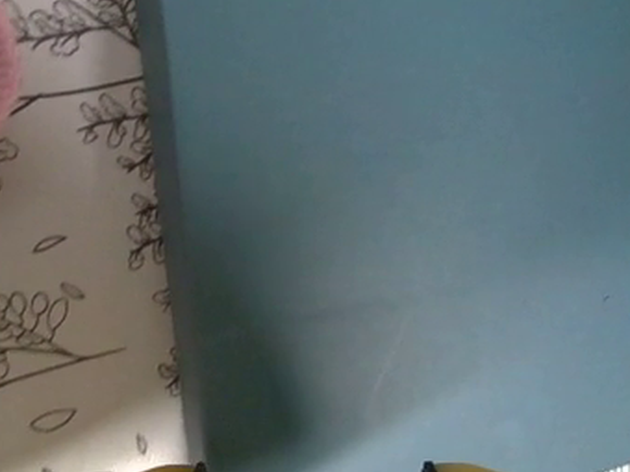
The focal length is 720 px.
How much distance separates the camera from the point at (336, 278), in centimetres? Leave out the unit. 10.7
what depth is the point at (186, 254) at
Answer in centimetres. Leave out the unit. 9.9
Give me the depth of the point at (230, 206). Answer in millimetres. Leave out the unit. 100
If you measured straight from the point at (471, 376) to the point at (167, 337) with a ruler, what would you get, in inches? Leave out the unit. 2.0
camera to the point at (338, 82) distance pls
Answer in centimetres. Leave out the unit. 10.2
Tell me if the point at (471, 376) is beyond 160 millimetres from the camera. no
